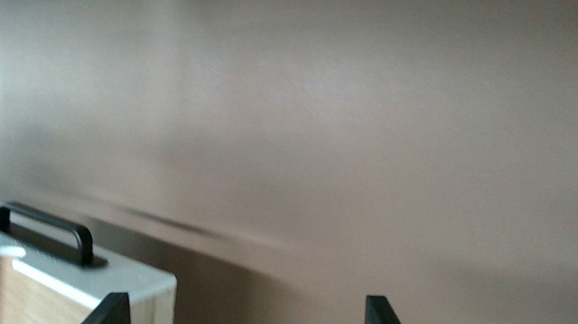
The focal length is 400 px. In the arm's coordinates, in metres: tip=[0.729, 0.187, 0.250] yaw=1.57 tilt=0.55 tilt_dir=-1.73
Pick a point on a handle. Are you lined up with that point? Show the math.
Handle: pixel (83, 234)
Spot straight below the gripper: (399, 212)
Gap right in the image: about -0.274 m
Gap up in the image: about -0.021 m
Image right, in the arm's axes = (cos(yaw), sin(yaw)) = (cos(1.57), sin(1.57)) = (0.001, 1.000)
Image up, in the arm's axes = (-sin(yaw), cos(yaw)) = (-1.000, 0.001)
Move = gap right * image right + gap up * image up = -0.274 * (0.001, 1.000) + (-0.021) * (-1.000, 0.001) = (0.021, -0.274) m
New position = tip + move = (0.729, 0.187) + (0.021, -0.274) = (0.750, -0.087) m
Length of the move = sqrt(0.021^2 + (-0.274)^2) = 0.275 m
Lined up (within 0.02 m)? 0.275 >= 0.02, so no
